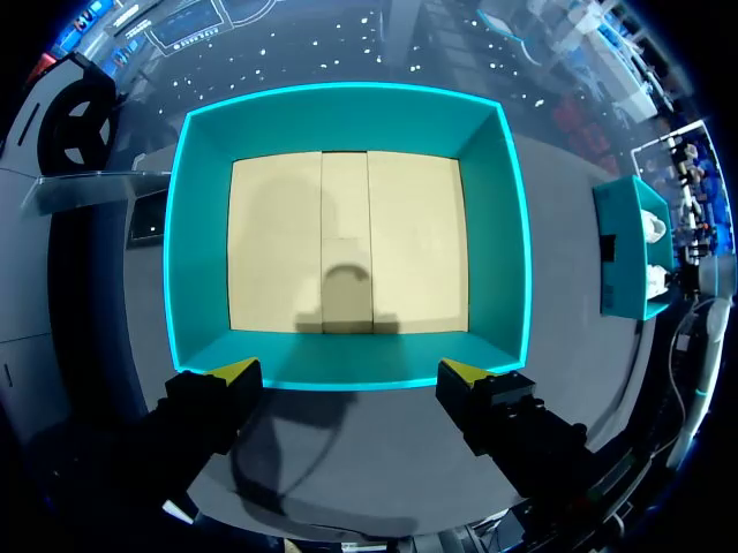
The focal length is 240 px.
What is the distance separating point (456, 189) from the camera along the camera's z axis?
332 millimetres

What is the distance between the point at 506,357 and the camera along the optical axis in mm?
222

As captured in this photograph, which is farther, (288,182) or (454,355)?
(288,182)

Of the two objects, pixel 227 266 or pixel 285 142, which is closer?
pixel 285 142

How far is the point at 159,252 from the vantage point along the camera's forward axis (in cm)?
32.4

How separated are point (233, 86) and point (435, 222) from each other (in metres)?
0.460

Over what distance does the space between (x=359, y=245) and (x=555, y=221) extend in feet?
1.232

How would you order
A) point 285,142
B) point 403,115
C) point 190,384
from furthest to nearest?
point 285,142
point 403,115
point 190,384

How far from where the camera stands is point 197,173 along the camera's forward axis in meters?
0.230

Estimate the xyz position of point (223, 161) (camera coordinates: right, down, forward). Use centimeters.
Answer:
(-20.1, -16.7, 28.8)

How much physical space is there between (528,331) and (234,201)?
418 mm

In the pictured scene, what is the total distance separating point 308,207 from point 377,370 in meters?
0.230

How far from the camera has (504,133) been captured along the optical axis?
19.9 cm

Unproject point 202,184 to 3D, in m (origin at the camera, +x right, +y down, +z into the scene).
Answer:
(-0.199, -0.114, 0.244)

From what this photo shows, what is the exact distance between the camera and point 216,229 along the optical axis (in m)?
0.290

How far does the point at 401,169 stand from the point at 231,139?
247 mm

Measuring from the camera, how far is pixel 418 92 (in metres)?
0.197

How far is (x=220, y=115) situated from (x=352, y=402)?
431 millimetres

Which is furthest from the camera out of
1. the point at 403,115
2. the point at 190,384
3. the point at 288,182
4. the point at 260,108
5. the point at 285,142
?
the point at 288,182

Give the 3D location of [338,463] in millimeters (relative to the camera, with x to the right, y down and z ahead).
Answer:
(-40, 335, 340)

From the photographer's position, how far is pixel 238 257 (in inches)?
12.77

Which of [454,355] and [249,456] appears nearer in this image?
[454,355]

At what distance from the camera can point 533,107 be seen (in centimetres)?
34.0
